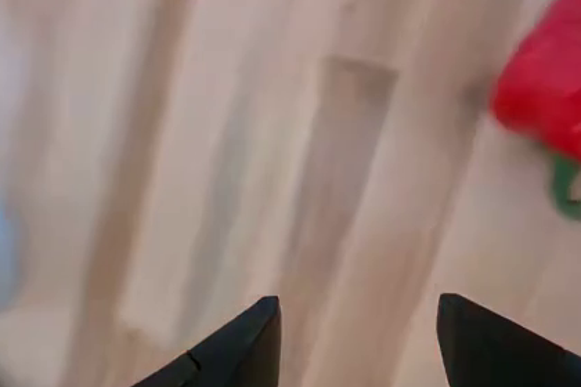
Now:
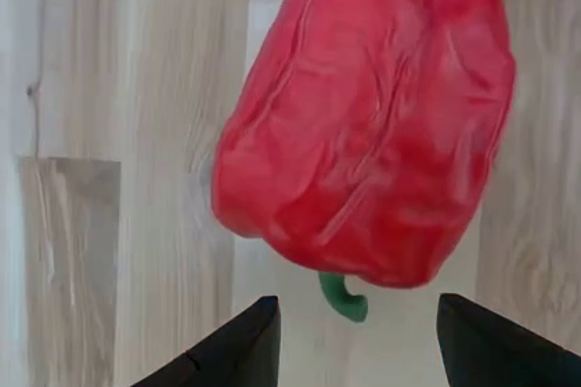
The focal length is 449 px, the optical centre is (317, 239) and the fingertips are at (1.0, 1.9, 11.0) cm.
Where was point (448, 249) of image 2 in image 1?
out of view
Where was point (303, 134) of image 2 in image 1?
out of view
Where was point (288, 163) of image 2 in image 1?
[575, 66]
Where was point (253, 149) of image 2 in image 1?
[548, 54]
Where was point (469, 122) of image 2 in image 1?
out of view
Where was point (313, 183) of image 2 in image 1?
out of view
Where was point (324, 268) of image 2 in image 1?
[575, 158]
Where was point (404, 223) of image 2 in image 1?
out of view
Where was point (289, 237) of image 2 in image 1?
[556, 127]
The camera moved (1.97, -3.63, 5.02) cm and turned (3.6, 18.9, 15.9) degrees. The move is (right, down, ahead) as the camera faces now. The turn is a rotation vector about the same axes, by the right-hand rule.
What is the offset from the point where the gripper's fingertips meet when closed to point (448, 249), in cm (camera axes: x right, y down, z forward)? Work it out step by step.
Same point in image 1: out of view, so can't triangulate
Depth ≈ 10.6 cm
Right of the camera = (x − centre x) × depth / focal length = (448 − 317) × 10.6 / 449 = 3.1 cm
Down from the camera = (y − centre y) × depth / focal length = (249 − 239) × 10.6 / 449 = 0.2 cm
From the fingertips = (right, down, depth) − fingertips = (3.1, 0.2, 10.6) − (1.0, 1.9, 11.0) = (2.1, -1.7, -0.4) cm
Between the fingers? maybe
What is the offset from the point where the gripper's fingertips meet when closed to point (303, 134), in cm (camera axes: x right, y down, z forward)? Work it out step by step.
Same point in image 1: out of view, so can't triangulate
Depth ≈ 9.8 cm
Right of the camera = (x − centre x) × depth / focal length = (303 − 317) × 9.8 / 449 = -0.3 cm
Down from the camera = (y − centre y) × depth / focal length = (134 − 239) × 9.8 / 449 = -2.3 cm
From the fingertips = (right, down, depth) − fingertips = (-0.3, -2.3, 9.8) − (1.0, 1.9, 11.0) = (-1.3, -4.2, -1.2) cm
Between the fingers? no
